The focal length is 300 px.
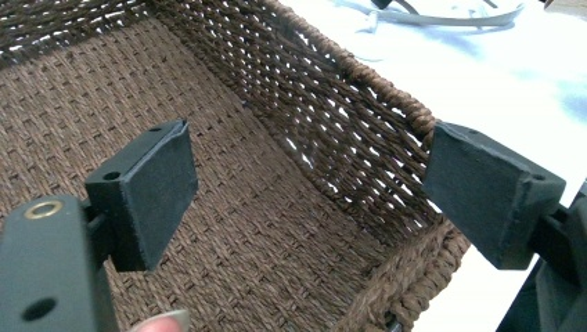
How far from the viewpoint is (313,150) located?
23.5 centimetres

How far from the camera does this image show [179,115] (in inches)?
10.70

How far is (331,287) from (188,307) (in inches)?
3.72

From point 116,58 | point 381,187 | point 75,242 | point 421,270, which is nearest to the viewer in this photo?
point 75,242

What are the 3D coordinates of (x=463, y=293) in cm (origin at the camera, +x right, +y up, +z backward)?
(12.4, -9.4, -21.9)

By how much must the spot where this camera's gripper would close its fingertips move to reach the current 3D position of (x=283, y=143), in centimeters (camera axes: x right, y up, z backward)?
(-1.4, 1.6, -15.5)

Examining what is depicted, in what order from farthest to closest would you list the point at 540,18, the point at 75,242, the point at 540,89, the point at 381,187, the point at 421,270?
the point at 540,18
the point at 540,89
the point at 381,187
the point at 421,270
the point at 75,242

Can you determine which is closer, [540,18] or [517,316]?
[517,316]

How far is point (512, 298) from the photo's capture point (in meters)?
0.221

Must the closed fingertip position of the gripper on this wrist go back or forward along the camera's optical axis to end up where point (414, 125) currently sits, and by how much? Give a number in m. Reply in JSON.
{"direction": "forward", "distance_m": 0.039}

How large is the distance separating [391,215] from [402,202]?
1.8 cm

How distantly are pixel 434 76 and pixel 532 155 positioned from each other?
13.3 cm

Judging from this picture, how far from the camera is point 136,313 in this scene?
18.5cm

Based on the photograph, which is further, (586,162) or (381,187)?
(586,162)

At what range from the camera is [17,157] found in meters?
0.231

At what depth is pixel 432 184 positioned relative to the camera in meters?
0.098

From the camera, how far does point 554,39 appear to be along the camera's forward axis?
441 mm

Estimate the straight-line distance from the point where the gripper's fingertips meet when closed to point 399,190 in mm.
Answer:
97

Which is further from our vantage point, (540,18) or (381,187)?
(540,18)

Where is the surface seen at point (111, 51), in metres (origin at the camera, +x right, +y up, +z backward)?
(-0.185, 0.116, -0.302)

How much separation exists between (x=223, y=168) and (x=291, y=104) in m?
0.077

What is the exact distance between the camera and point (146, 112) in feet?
0.882

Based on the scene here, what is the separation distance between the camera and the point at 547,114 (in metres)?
0.345

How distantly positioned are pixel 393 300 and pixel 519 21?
0.546m

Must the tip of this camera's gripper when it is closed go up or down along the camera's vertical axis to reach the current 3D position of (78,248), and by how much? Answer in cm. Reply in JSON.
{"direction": "down", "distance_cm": 2.0}

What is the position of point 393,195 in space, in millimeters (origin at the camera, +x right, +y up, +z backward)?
(63, -19, -190)

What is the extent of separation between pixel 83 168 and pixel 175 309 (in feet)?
0.438
